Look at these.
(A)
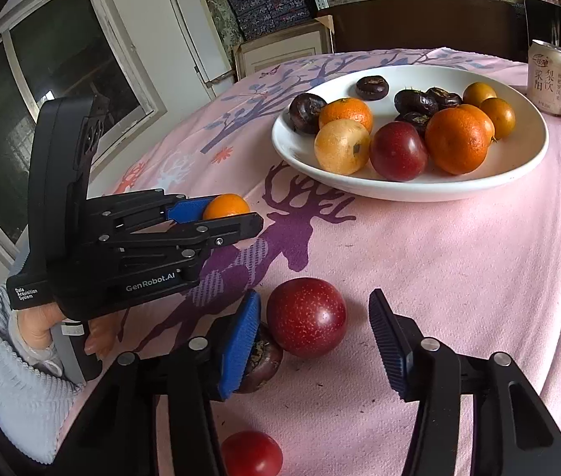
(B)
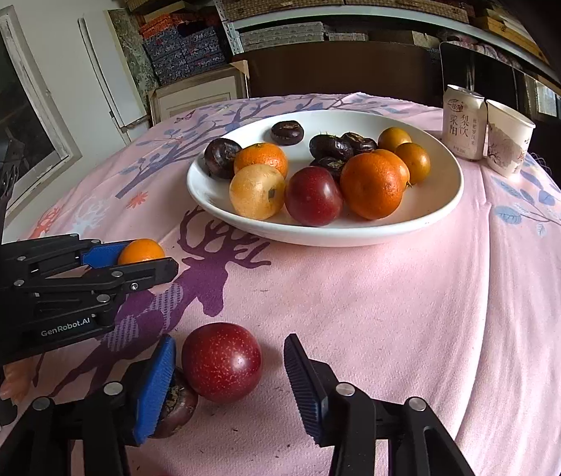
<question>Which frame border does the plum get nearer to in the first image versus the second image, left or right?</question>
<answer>right</answer>
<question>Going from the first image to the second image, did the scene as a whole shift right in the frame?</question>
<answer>no</answer>
